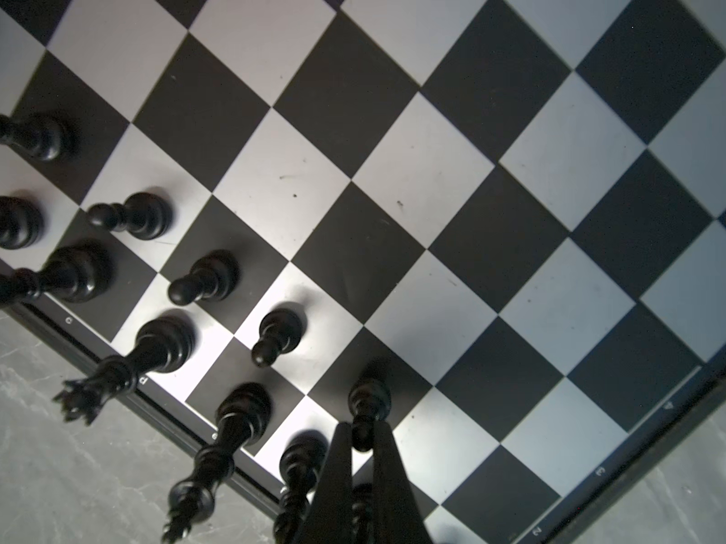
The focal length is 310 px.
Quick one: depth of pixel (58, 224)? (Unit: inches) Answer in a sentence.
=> Pixel (58, 224) has a depth from the camera of 4.5 inches.
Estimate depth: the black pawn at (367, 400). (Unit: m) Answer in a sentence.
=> The distance between the lens and the black pawn at (367, 400) is 0.107 metres.
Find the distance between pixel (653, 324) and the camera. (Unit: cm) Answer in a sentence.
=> The depth of pixel (653, 324) is 11.5 centimetres.
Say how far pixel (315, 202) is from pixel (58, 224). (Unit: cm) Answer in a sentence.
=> The Euclidean distance from pixel (315, 202) to pixel (58, 224) measures 9.7 centimetres.
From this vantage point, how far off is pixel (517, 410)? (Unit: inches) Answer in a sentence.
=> Pixel (517, 410) is at a depth of 4.8 inches.
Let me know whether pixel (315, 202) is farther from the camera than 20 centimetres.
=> nope
